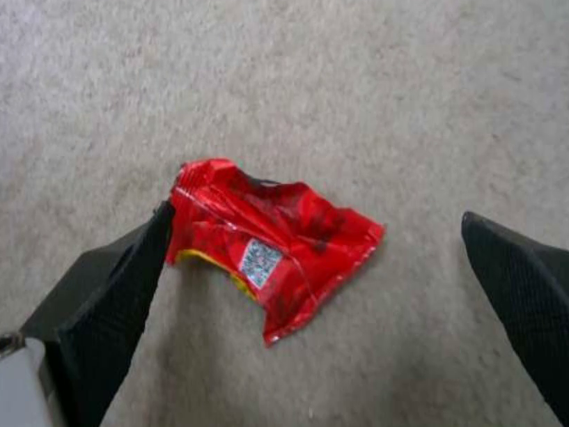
depth difference (pixel (407, 349) farther than pixel (554, 272)) (millimetres): 47
lens-to-pixel (434, 255) distance (millimetres): 139
sensor-to-red wrapper at (271, 246) distance (millimetres): 124
distance from pixel (434, 255) to the red wrapper at (271, 246) (millimetres): 68
pixel (413, 157) depth (from camera) (millimetres): 150
camera-to-pixel (533, 306) distance (millimetres): 87
